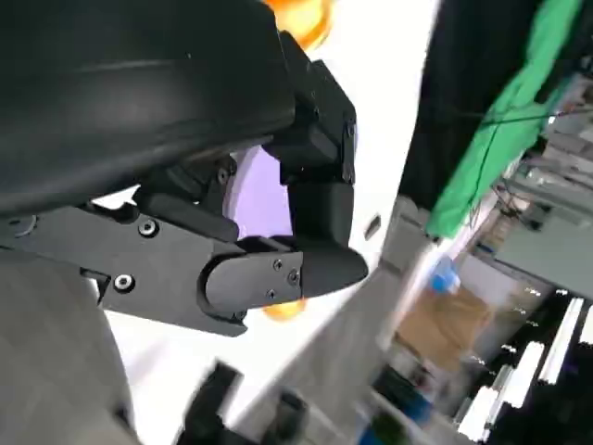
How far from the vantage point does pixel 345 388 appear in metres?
4.765

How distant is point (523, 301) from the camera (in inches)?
222.29

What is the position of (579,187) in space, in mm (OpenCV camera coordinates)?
(1059, -138, 1373)

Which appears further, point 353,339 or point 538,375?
point 538,375

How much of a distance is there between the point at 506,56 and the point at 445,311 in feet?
2.991

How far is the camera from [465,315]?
1274 mm

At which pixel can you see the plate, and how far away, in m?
(259, 195), 0.372 m

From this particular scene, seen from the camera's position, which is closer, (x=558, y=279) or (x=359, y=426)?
(x=558, y=279)

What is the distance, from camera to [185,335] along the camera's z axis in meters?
0.389

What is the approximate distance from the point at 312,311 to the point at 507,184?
104.7cm

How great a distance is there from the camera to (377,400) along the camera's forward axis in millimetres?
5818

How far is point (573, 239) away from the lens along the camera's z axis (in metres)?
1.206

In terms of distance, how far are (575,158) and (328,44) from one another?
632.2 cm

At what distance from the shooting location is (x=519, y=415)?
4.734m

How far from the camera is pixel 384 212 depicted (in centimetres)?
75.0

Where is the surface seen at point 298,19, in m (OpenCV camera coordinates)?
(-0.002, -0.138, 0.243)

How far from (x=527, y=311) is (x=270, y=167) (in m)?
6.468
